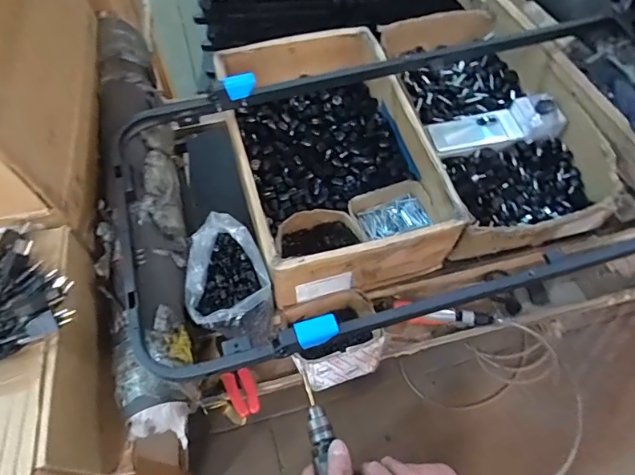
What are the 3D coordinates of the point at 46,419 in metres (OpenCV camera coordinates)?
(-0.333, 0.224, 0.583)

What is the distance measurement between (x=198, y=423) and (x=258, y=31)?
1399 millimetres

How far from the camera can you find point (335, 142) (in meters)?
1.040

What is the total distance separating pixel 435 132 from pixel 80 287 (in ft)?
2.464

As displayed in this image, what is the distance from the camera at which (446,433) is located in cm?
147.2

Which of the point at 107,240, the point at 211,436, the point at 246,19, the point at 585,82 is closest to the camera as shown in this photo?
the point at 107,240

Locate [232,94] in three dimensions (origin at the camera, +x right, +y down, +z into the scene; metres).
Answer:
(-0.153, -0.259, 0.855)

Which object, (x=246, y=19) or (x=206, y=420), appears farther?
(x=246, y=19)

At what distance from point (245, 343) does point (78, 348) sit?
248mm

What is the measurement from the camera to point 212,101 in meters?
0.857

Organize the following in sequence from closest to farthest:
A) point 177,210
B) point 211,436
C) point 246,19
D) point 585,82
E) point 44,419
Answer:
point 44,419 < point 177,210 < point 585,82 < point 211,436 < point 246,19

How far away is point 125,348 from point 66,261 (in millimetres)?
154

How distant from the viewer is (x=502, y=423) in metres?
1.416

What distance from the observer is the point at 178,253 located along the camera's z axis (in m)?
0.782

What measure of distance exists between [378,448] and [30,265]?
115.7 cm

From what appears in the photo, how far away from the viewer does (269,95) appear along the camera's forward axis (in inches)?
42.32

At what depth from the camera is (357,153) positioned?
1023mm

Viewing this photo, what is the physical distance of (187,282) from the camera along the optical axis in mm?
754

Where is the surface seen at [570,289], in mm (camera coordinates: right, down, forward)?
(512, 105, 968)

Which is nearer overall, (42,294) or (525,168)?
(42,294)

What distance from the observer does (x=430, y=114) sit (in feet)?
3.598

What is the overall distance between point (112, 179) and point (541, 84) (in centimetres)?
93.5

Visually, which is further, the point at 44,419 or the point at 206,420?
the point at 206,420
